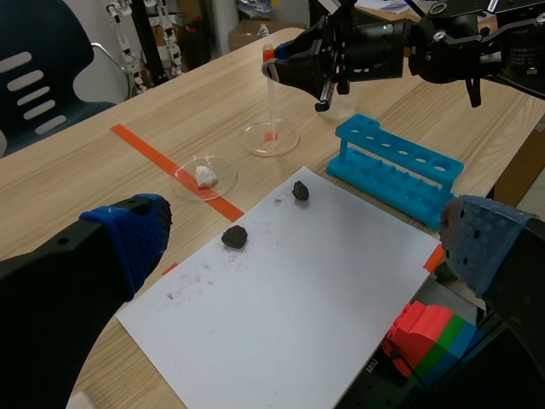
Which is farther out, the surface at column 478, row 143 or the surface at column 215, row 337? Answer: The surface at column 478, row 143, it's more distant.
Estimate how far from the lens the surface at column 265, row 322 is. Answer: Around 0.323 meters.
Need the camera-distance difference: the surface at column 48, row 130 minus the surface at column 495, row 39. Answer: About 0.799 meters further away.
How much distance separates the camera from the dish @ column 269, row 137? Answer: Roughly 0.528 meters.
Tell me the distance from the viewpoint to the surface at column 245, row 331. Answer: Approximately 0.317 meters.
